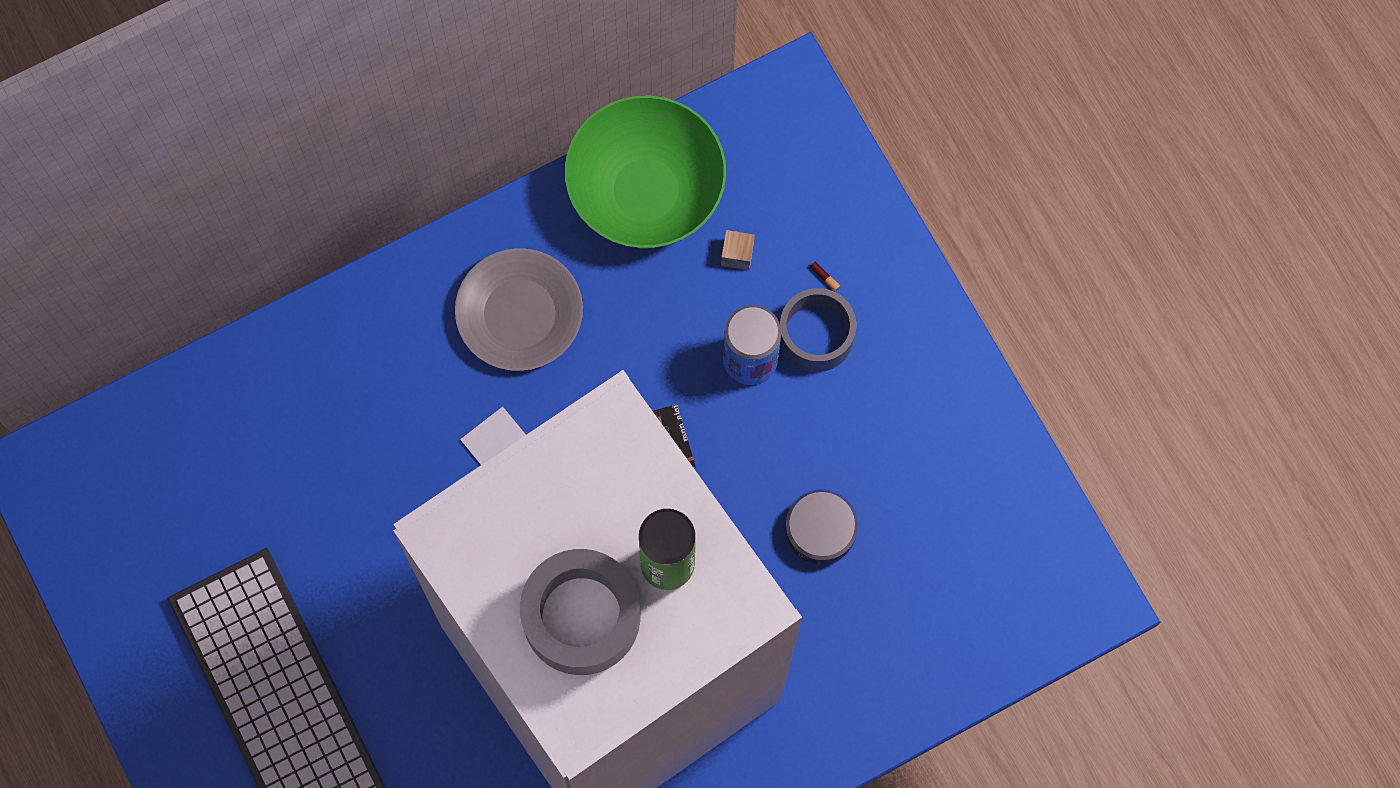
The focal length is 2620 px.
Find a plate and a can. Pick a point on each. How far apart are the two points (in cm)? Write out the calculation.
Plate: at (518, 309), depth ≈ 318.7 cm
Can: at (821, 526), depth ≈ 308.8 cm
Offset across the image ≈ 44.6 cm
Depth offset = 318.7 - 308.8 = 9.9 cm
Total distance = √(offset across the image² + depth offset²) = √(44.6² + 9.9²) = 45.7 cm
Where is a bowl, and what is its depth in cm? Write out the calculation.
Location: (645, 171)
Opposite edges: (565, 172), (725, 172)
Size in pixels = 725 - 565 = 160 px
Physical size ≈ 19.4 cm
Depth = focal length · physical size / size in pixels = 2620 · 19.4 / 160 = 317.7 cm
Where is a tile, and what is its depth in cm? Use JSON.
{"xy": [492, 436], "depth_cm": 314.6}
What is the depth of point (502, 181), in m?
3.82
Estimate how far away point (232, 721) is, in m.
3.04
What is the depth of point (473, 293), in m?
3.18
